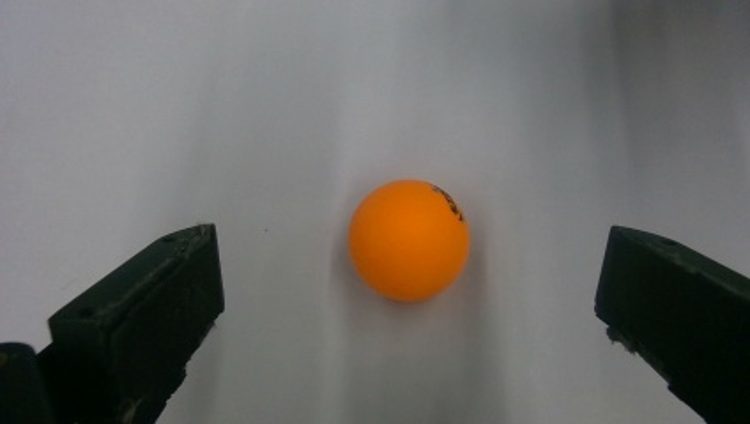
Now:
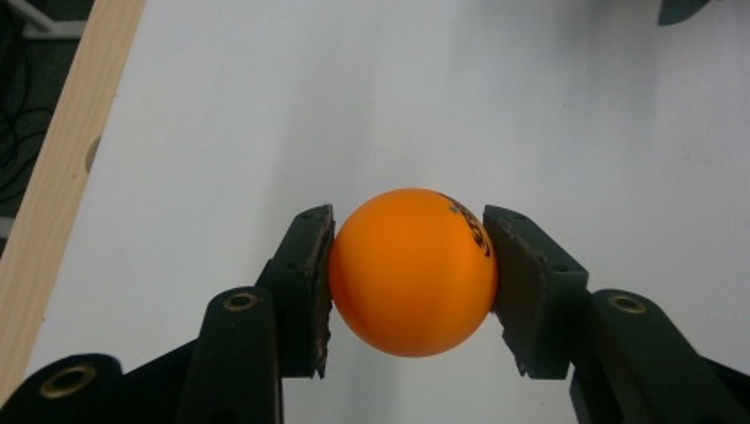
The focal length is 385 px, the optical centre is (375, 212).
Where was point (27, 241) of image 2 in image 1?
out of view
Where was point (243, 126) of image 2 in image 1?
[31, 276]
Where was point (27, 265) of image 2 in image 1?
out of view
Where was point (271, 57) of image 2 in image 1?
[89, 141]
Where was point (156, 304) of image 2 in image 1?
out of view
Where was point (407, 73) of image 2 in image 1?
[330, 171]
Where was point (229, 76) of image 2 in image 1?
[9, 177]
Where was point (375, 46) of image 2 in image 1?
[272, 122]
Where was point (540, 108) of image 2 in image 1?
[569, 237]
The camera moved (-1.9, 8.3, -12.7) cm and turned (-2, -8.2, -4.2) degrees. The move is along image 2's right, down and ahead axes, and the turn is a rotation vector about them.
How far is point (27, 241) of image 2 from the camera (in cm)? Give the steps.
Same point in image 1: out of view, so can't triangulate
Depth by eye ~ 36.3 cm
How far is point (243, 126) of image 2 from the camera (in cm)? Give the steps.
Same point in image 1: (31, 276)
Lens distortion: small
With the camera's turn undone = (31, 276) rotated by (2, 8.2, 4.2) degrees = (118, 236)
Shift in x = 118 - 243 = -125 px
Pixels from centre = 118 - 375 = -257 px
Depth = (focal length * move right - pixels from centre * move ahead) / shift = (385 * (-1.9) - (-257) * (-12.7)) / (-125) = (-731.5 - 3263.9) / (-125) = -3995.4 / (-125) = 32.0 cm
